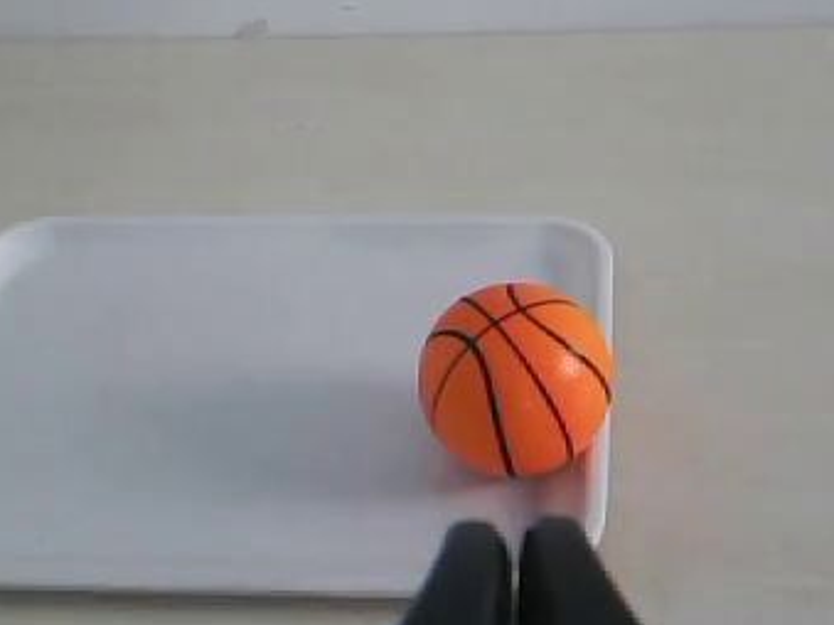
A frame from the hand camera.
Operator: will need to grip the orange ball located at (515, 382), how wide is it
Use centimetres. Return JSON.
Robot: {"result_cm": 5.8}
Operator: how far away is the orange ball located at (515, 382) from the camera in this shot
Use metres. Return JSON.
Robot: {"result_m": 0.349}
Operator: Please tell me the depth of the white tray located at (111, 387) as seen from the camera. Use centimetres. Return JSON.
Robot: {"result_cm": 43.8}
